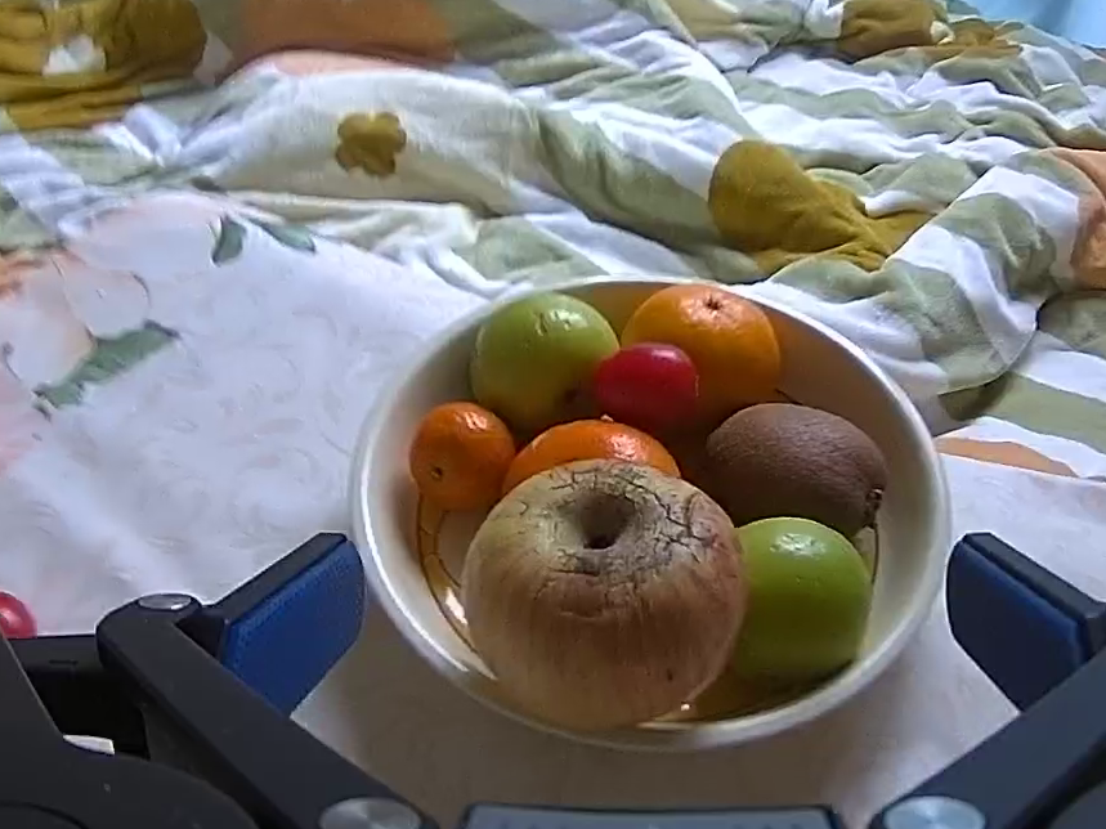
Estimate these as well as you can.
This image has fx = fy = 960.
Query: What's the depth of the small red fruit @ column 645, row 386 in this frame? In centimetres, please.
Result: 30.6 cm
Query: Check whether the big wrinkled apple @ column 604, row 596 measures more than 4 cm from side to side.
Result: Yes
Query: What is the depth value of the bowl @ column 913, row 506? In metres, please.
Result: 0.308 m
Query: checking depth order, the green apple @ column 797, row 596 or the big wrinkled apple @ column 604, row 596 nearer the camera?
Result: The big wrinkled apple
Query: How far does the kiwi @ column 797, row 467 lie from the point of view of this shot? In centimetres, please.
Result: 29.8 cm
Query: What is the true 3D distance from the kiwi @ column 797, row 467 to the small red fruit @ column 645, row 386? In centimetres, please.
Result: 5.5 cm
